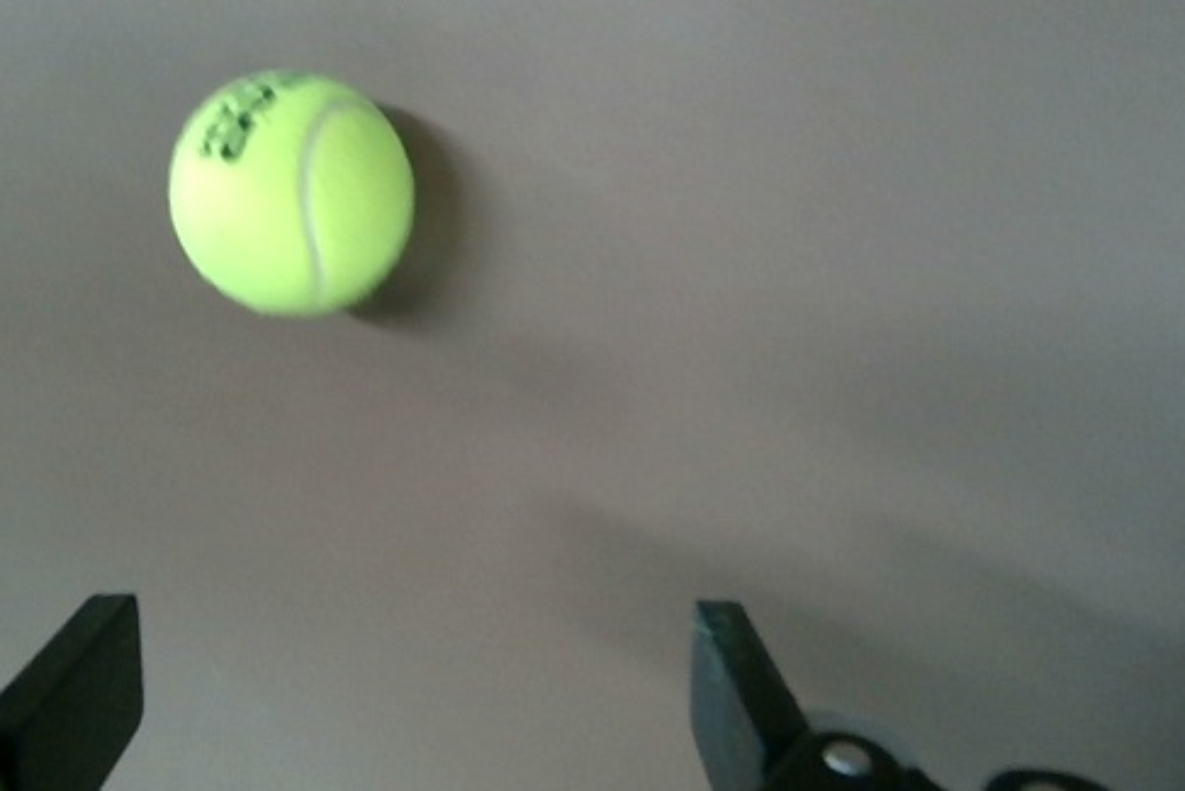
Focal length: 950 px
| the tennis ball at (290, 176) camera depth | 9.2 in. |
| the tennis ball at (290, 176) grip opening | 2.5 in. |
